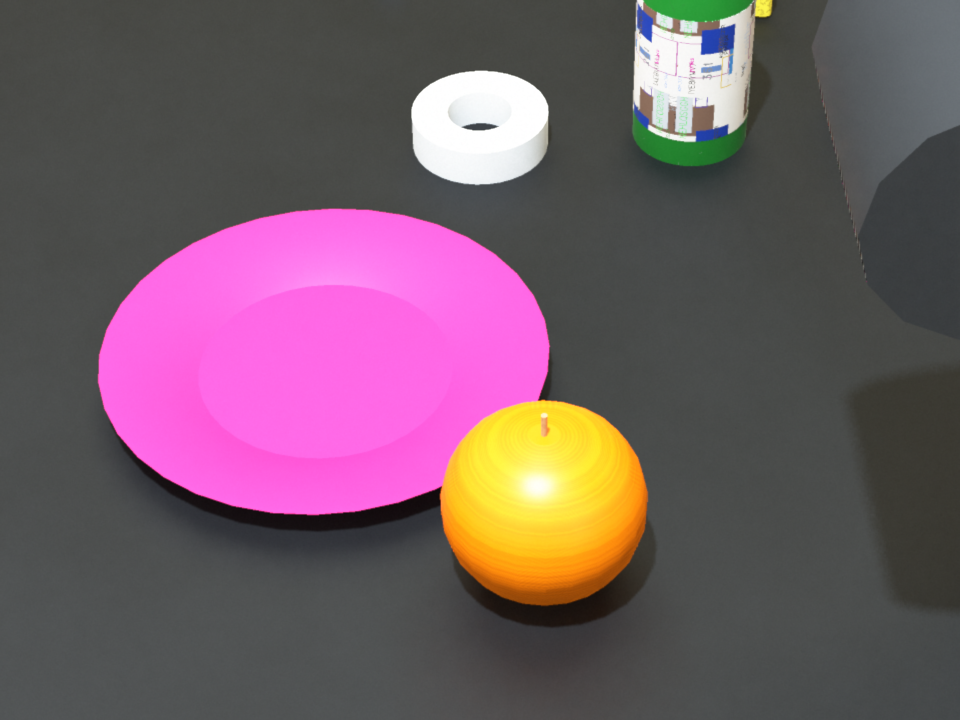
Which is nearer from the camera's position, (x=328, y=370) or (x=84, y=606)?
(x=84, y=606)

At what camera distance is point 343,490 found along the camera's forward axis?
3.091 ft

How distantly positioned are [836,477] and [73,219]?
387 millimetres

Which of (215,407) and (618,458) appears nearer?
(618,458)

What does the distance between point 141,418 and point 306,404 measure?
0.071 metres

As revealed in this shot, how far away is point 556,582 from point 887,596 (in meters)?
0.139

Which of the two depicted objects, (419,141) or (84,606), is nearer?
(84,606)

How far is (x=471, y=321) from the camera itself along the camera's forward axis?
1022mm

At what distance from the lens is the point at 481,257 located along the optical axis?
104.7 centimetres

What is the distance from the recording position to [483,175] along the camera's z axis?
1.105 meters

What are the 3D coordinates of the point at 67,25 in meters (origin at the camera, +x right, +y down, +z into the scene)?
(-0.219, -0.177, 1.214)

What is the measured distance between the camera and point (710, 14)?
1057 millimetres

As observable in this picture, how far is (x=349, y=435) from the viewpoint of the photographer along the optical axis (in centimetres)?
97.8

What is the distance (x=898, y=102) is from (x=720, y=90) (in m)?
0.387

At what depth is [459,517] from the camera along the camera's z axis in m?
0.878

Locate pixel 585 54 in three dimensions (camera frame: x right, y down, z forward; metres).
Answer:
(0.055, -0.158, 1.187)

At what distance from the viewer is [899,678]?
880 mm

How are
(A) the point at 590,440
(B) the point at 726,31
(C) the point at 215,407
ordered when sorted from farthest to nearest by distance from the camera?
(B) the point at 726,31 > (C) the point at 215,407 > (A) the point at 590,440

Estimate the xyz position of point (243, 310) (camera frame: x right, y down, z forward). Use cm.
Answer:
(-10.7, -2.2, 103.8)

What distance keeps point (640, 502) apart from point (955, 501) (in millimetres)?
150

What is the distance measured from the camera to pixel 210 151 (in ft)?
3.714

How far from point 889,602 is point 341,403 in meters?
0.250

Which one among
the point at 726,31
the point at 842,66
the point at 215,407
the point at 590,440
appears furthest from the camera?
the point at 726,31
